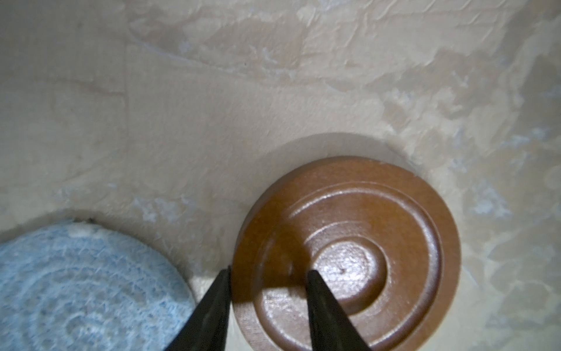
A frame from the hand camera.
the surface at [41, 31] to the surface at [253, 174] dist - 100 mm
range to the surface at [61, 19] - 77 mm
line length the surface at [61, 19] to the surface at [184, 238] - 98 mm
